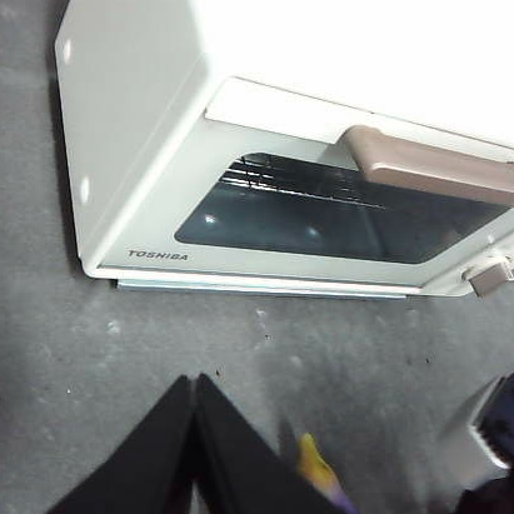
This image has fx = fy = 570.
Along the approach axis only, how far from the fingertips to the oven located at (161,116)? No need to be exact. approx. 16 cm
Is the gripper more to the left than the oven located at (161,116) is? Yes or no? no
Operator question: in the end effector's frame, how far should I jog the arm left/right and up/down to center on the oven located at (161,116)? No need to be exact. 2 cm left, 4 cm up
